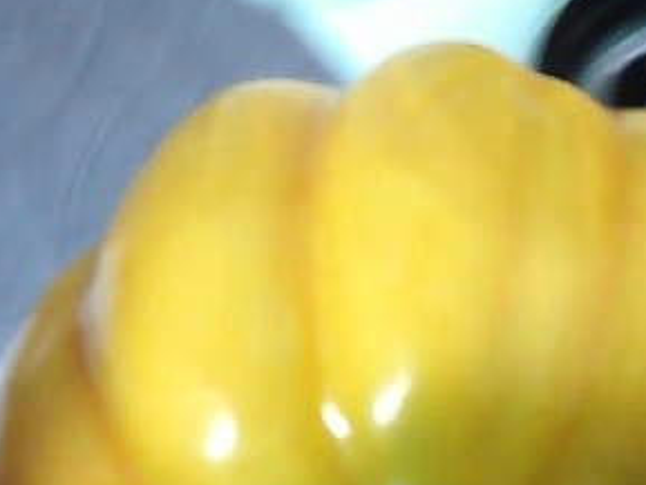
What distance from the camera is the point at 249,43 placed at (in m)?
0.262

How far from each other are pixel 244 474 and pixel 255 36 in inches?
7.93

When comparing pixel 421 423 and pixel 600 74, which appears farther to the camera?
pixel 600 74

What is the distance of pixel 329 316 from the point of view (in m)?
0.074

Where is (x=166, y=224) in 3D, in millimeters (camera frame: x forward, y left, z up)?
(81, 12, 1)

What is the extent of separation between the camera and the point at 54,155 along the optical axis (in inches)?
11.08

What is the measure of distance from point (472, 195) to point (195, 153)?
2.4cm

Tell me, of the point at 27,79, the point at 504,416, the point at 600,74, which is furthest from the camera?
the point at 27,79

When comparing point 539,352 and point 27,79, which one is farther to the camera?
point 27,79

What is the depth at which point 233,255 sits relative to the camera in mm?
77

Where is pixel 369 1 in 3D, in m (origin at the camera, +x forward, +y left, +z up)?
(0.199, -0.009, 0.048)

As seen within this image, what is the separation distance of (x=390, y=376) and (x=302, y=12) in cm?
14.3

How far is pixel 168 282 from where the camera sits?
0.078 m

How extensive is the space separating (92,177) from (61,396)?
20.4 cm

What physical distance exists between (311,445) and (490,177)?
23mm

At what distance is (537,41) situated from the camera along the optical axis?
0.636 feet

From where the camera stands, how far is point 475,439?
7.1cm

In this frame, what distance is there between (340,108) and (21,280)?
228 millimetres

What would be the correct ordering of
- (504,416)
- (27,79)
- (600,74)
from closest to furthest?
(504,416)
(600,74)
(27,79)

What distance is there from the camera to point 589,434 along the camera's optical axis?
0.234 ft

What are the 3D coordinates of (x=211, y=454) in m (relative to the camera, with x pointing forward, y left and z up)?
(0.073, 0.008, -0.015)

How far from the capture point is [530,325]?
0.071 metres
